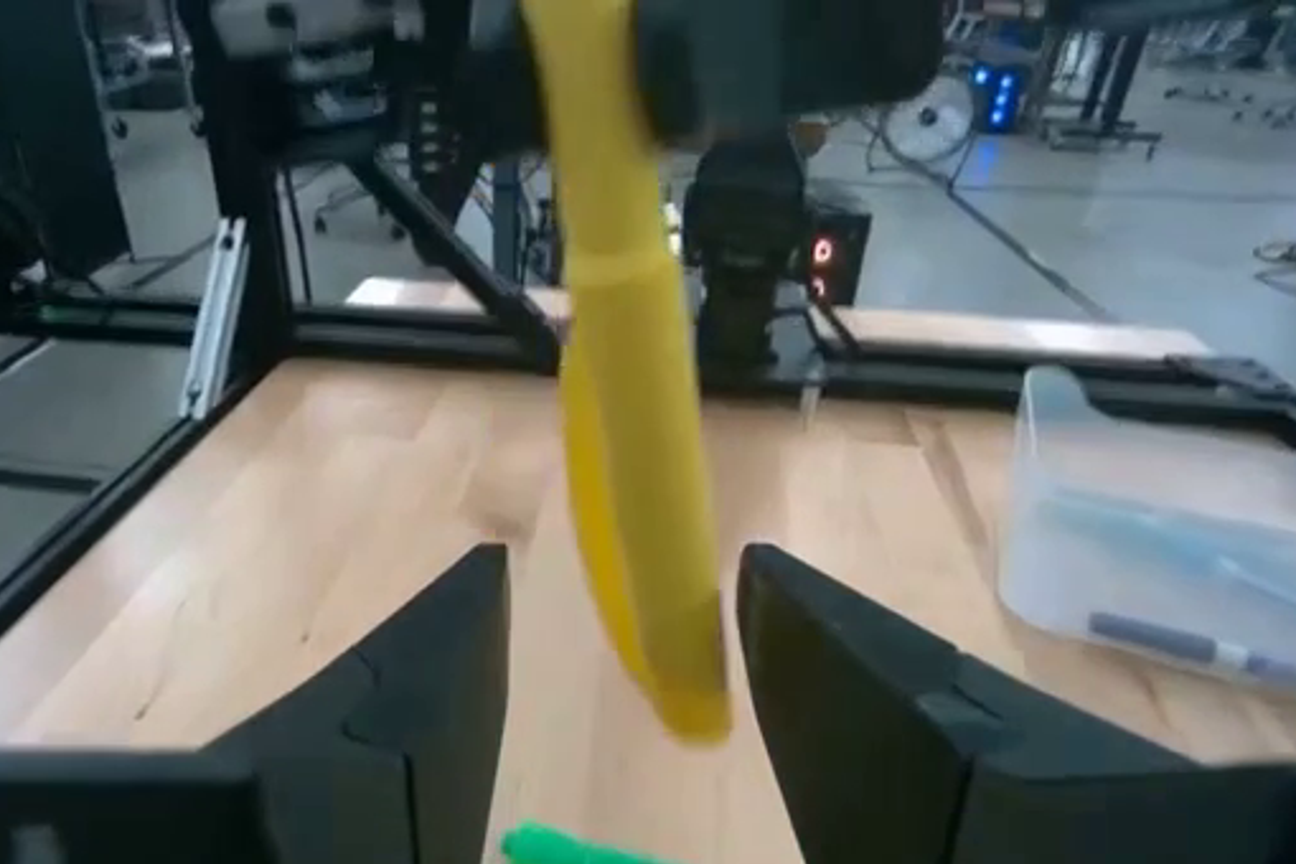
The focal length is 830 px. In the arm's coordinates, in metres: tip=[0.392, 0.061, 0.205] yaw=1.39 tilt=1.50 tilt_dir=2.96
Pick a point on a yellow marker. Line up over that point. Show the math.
Yellow marker: pixel (631, 382)
Where the gripper would land: (613, 600)
Gap right in the picture ~ -0.001 m
Gap up in the picture ~ -0.009 m (as if seen from straight overhead; perspective puts the point's pixel above the landing spot)
Picture right, in the arm's axes = (cos(yaw), sin(yaw)) = (cos(1.39), sin(1.39)) = (0.180, 0.984)
Picture up, in the arm's axes = (-sin(yaw), cos(yaw)) = (-0.984, 0.180)
Move = gap right * picture right + gap up * picture up = -0.001 * (0.180, 0.984) + (-0.009) * (-0.984, 0.180) = (0.009, -0.003) m
Goal = tip + move = (0.392, 0.061) + (0.009, -0.003) = (0.401, 0.058) m
Length of the move = sqrt(0.009**2 + (-0.003)**2) = 0.009 m
Lined up to begin with (within 0.02 m)? 0.009 < 0.02, so yes
